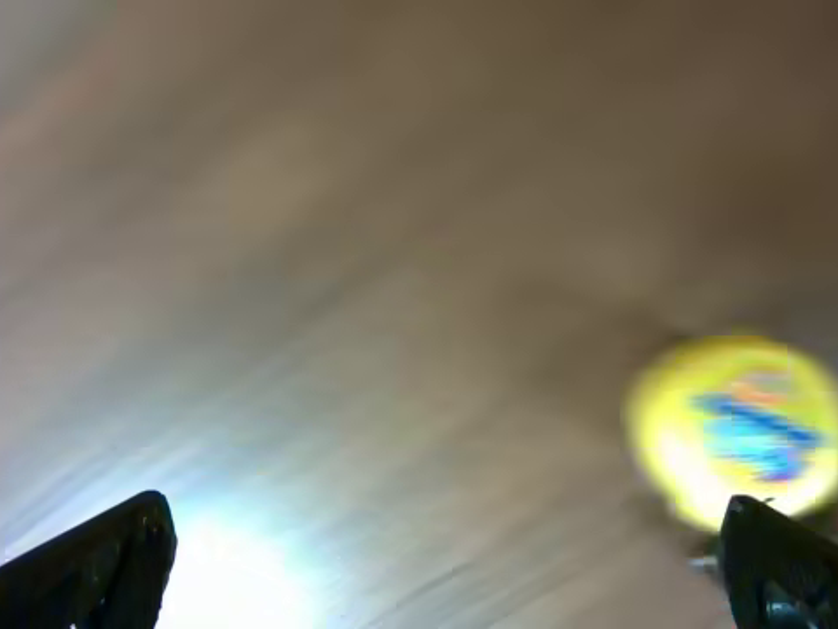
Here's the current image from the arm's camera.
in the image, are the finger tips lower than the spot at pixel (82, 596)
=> No
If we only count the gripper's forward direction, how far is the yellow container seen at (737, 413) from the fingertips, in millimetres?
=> 122 millimetres
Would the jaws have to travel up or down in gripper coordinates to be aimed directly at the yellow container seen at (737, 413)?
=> Down
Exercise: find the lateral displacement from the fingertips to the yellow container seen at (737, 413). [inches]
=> Right by 4.7 inches
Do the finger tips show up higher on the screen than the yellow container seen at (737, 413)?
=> No
